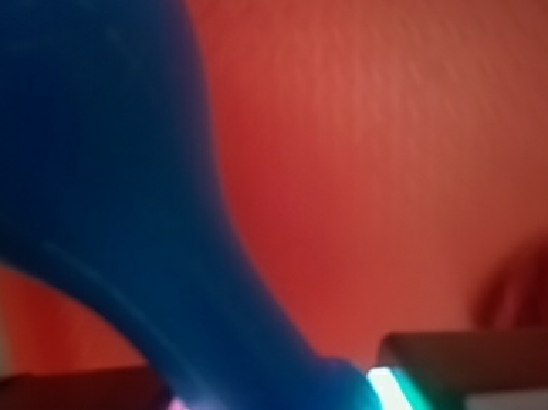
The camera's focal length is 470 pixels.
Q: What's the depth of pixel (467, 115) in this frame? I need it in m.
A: 0.142 m
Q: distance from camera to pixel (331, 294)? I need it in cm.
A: 15.7 cm
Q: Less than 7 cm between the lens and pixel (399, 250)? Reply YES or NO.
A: NO
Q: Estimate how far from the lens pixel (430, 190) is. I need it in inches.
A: 5.8 in
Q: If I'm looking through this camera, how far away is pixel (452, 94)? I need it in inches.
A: 5.6 in
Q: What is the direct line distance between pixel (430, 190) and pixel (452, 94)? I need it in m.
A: 0.030 m
